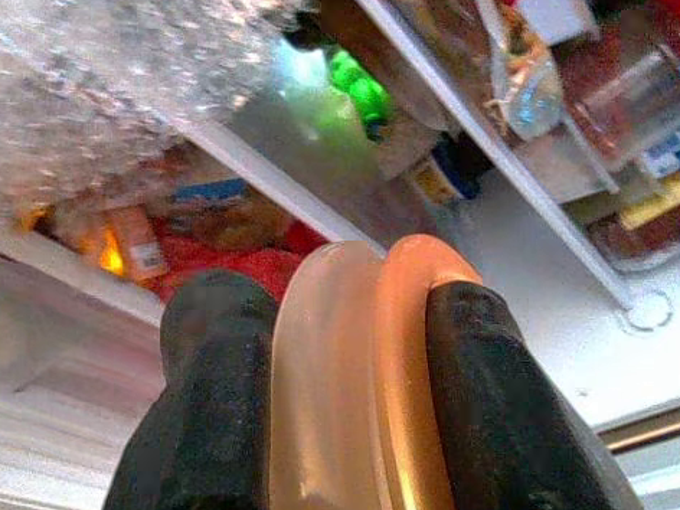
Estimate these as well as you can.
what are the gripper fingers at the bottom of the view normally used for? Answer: grasping and holding objects
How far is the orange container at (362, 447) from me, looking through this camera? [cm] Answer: 6.7
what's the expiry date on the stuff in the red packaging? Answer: Can't tell, no expiry date is readable on the red packaging in this photo.
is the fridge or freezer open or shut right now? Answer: open
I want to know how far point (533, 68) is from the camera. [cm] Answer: 41.8
